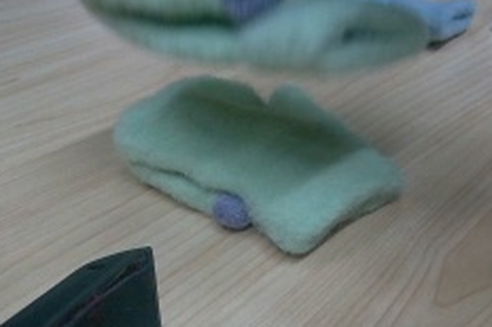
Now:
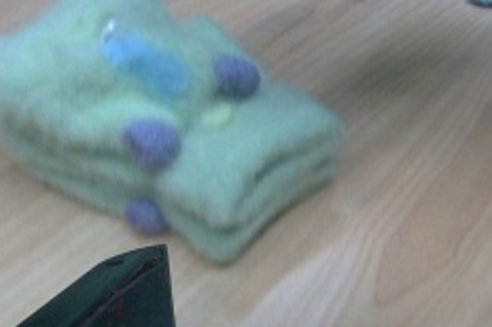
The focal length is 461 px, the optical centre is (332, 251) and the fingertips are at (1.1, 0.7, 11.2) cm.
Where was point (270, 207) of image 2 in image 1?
[342, 219]
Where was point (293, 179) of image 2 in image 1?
[364, 204]
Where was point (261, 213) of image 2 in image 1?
[334, 223]
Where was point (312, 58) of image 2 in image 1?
[384, 99]
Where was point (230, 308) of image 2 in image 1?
[298, 298]
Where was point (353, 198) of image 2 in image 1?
[417, 214]
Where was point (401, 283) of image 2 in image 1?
[462, 289]
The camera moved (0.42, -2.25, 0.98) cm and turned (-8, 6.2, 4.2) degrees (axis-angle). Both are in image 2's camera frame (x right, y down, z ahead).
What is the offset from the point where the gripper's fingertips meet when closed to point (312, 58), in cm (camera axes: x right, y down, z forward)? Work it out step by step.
In image 1: (384, 99)
Lens distortion: small
Without the rotation = (384, 99) rotated by (8, -6.2, -4.2) degrees = (321, 23)
Disparity in y = 23 - 58 = -35 px
Pixels from centre = 23 - 251 = -228 px
Depth = (focal length · move down - pixels from centre · move ahead) / disparity = (461 · (-2.25) - (-228) · 0.98) / (-35) = (-1037.25 - (-223.44)) / (-35) = -813.81 / (-35) = 23.3 cm
Right of the camera = (x - centre x) · depth / focal length = (312 - 332) · 23.3 / 461 = -1.0 cm
Down from the camera = (y - centre y) · depth / focal length = (58 - 251) · 23.3 / 461 = -9.8 cm
Offset = (right, down, depth) - fingertips = (-1.0, -9.8, 23.3) - (1.1, 0.7, 11.2) = (-2.1, -10.5, 12.1) cm
Is that point where the fingertips would close? no
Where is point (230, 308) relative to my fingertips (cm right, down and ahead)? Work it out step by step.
In image 1: (298, 298)
Lens distortion: small
Without the rotation = (298, 298) rotated by (8, -6.2, -4.2) degrees = (249, 238)
Disparity in y = 238 - 308 = -70 px
Pixels from centre = 238 - 251 = -13 px
Depth = (focal length · move down - pixels from centre · move ahead) / disparity = (461 · (-2.25) - (-13) · 0.98) / (-70) = (-1037.25 - (-12.74)) / (-70) = -1024.51 / (-70) = 14.6 cm
Right of the camera = (x - centre x) · depth / focal length = (230 - 332) · 14.6 / 461 = -3.2 cm
Down from the camera = (y - centre y) · depth / focal length = (308 - 251) · 14.6 / 461 = 1.8 cm
Offset = (right, down, depth) - fingertips = (-3.2, 1.8, 14.6) - (1.1, 0.7, 11.2) = (-4.3, 1.1, 3.4) cm
Is that point where the fingertips would close? no
